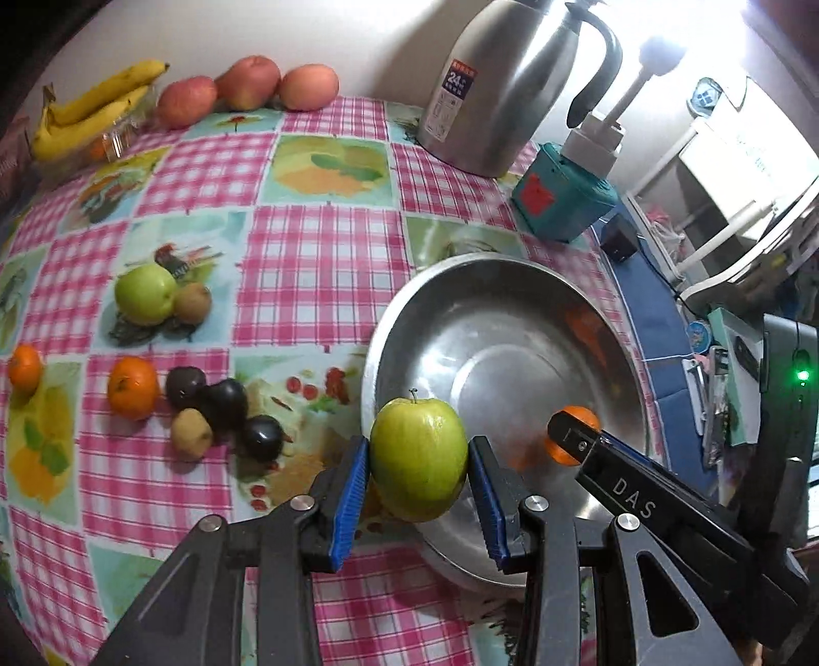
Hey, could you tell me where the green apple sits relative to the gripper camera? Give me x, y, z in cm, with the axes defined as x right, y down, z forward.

0.1, 3.0, 10.3

